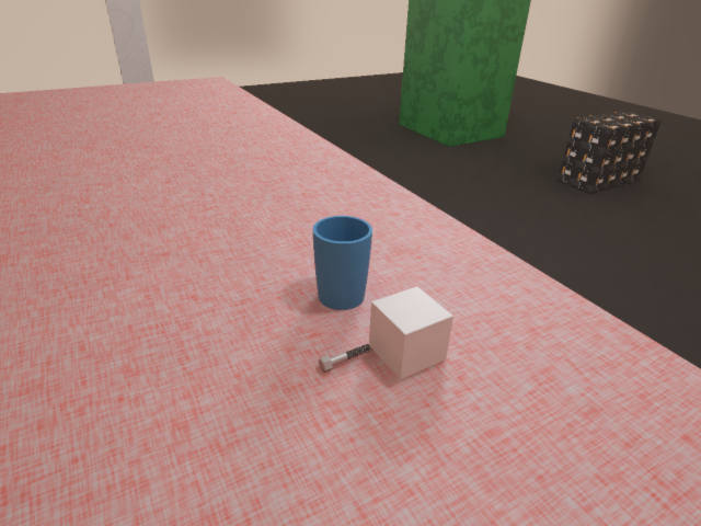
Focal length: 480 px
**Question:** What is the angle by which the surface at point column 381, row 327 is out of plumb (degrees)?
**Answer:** 0

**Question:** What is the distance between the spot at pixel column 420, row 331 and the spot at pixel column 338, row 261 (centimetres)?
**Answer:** 11

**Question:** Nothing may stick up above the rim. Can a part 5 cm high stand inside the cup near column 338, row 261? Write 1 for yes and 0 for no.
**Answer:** 1

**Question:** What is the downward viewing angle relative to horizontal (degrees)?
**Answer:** 32

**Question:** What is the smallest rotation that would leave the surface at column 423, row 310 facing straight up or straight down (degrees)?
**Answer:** 0

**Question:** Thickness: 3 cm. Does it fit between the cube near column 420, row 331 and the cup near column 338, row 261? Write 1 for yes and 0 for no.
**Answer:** 1

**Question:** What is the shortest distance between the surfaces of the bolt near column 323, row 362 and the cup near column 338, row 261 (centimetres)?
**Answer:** 6

